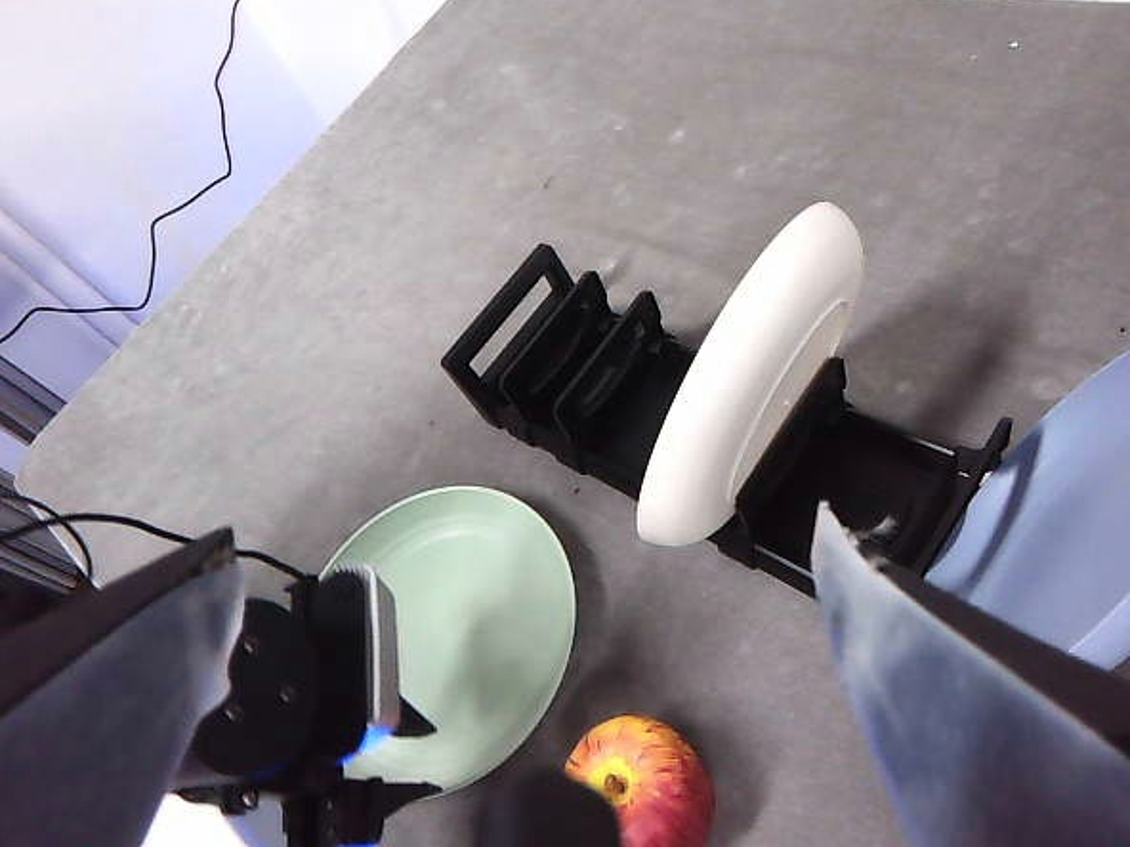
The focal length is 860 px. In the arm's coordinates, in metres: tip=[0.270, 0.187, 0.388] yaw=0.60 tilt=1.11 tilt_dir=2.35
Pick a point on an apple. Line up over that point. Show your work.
Apple: at (644, 779)
Spot straight below the gripper: below the picture
Gap right in the picture ≈ -0.052 m
Gap up in the picture ≈ 0.056 m
Picture right, in the arm's axes = (cos(yaw), sin(yaw)) = (cos(0.60), sin(0.60)) = (0.825, 0.565)
Picture up, in the arm's axes = (-sin(yaw), cos(yaw)) = (-0.565, 0.825)
Move = gap right × picture right + gap up × picture up = -0.052 × (0.825, 0.565) + 0.056 × (-0.565, 0.825) = (-0.075, 0.017) m
New position = tip + move = (0.270, 0.187) + (-0.075, 0.017) = (0.195, 0.204) m
Length of the move = √((-0.075)² + 0.017²) = 0.077 m
Lined up already (within 0.02 m)? 0.077 ≥ 0.02, so no
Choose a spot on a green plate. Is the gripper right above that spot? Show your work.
Green plate: at (464, 620)
Spot straight below the gripper: below the picture
Gap right in the picture ≈ -0.176 m
Gap up in the picture ≈ 0.180 m
Picture right, in the arm's axes = (cos(yaw), sin(yaw)) = (cos(0.60), sin(0.60)) = (0.825, 0.565)
Picture up, in the arm's axes = (-sin(yaw), cos(yaw)) = (-0.565, 0.825)
Move = gap right × picture right + gap up × picture up = -0.176 × (0.825, 0.565) + 0.180 × (-0.565, 0.825) = (-0.247, 0.049) m
New position = tip + move = (0.270, 0.187) + (-0.247, 0.049) = (0.023, 0.236) m
Length of the move = √((-0.247)² + 0.049²) = 0.252 m
Lined up (within 0.02 m)? 0.252 ≥ 0.02, so no
